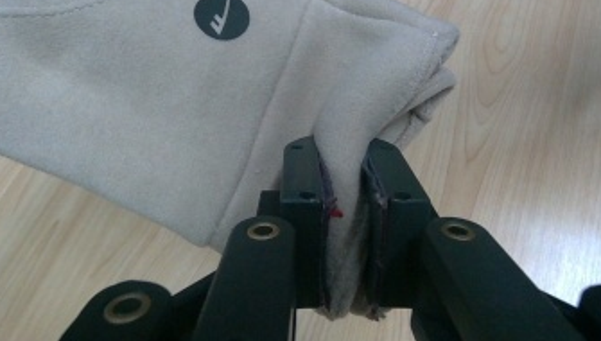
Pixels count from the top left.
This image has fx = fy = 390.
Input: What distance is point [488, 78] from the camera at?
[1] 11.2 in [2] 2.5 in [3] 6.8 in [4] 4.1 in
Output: 1
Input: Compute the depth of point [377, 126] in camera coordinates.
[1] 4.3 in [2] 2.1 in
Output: 1
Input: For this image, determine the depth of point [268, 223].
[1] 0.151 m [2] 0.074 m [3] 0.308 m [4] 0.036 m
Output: 2
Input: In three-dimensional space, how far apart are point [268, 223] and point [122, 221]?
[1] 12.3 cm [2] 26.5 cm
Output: 2
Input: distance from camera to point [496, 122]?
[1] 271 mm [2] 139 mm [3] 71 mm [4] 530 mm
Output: 1
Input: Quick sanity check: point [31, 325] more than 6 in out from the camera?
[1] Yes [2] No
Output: 1
